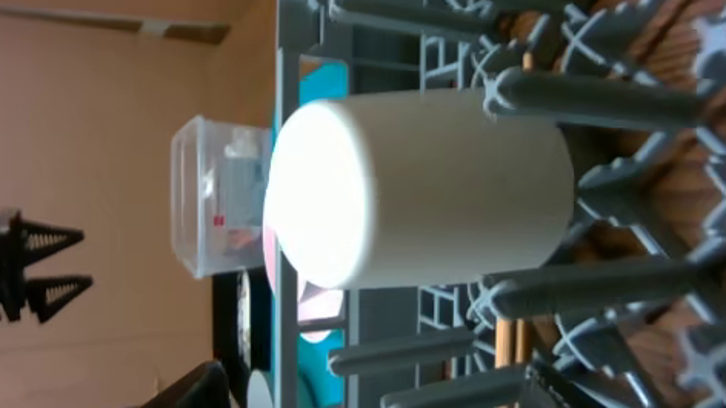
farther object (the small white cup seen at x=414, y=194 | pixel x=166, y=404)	the small white cup seen at x=414, y=194
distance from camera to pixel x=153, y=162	1.088 m
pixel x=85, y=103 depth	1.028 m
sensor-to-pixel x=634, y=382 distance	0.175 m
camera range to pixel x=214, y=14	0.886 m
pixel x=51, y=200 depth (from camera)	1.001 m
